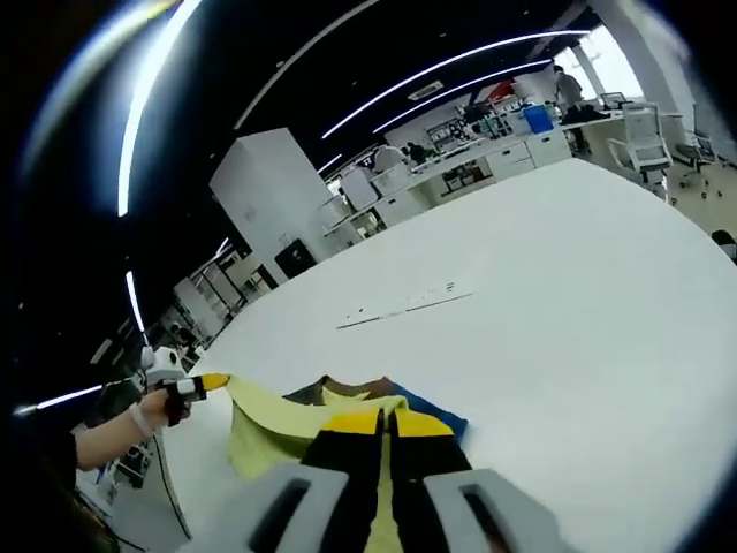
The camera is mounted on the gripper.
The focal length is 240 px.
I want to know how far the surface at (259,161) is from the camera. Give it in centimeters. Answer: 234.4 centimeters
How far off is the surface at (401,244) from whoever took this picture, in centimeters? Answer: 75.5 centimeters
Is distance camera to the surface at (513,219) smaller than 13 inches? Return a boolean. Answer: False
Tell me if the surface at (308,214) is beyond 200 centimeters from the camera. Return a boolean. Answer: True
